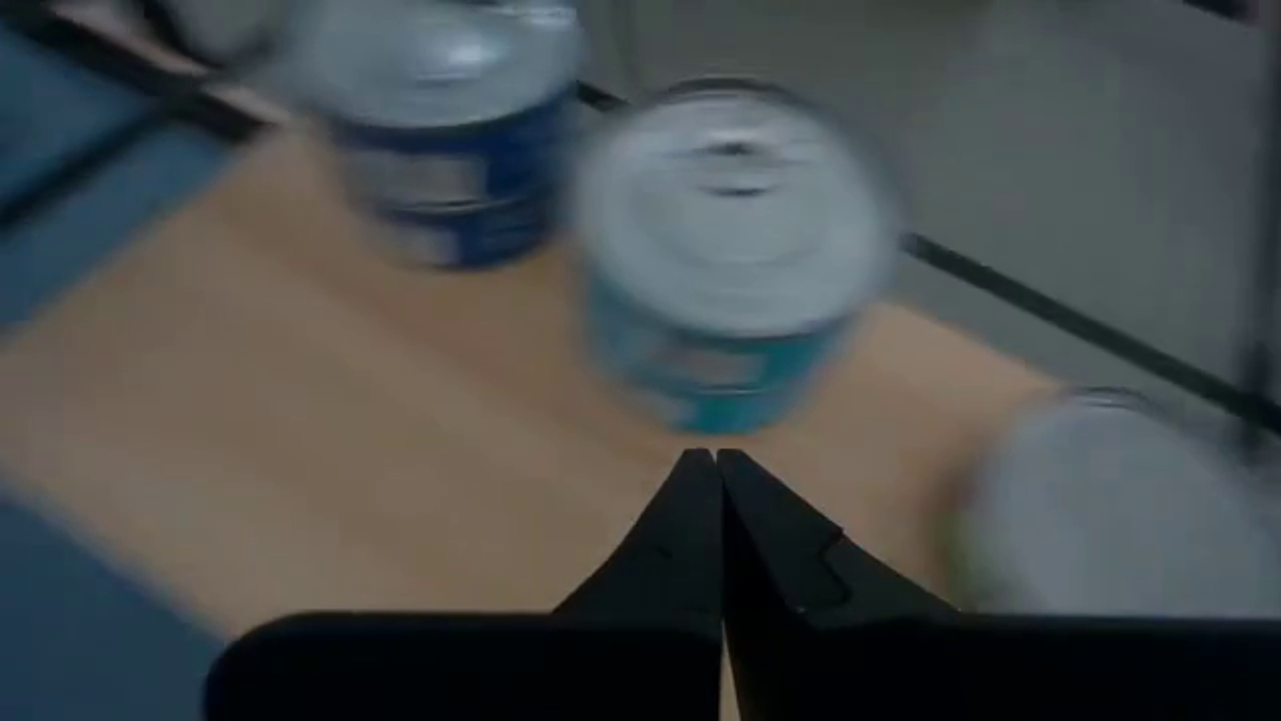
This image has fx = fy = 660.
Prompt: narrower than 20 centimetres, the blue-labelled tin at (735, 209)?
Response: Yes.

